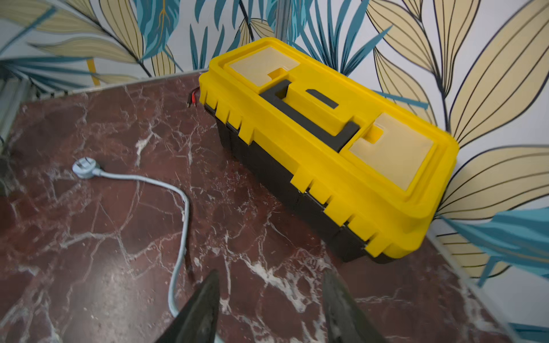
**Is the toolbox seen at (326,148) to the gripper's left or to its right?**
The toolbox? right.

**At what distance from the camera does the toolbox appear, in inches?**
Maybe 8.4 inches.

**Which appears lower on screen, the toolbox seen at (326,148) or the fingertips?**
In the picture, the fingertips appear lower than the toolbox seen at (326,148).

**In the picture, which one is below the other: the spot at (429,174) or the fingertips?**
In the picture, the fingertips are below the spot at (429,174).

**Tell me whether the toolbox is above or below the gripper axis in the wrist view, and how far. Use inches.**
It's 0.4 inches up.

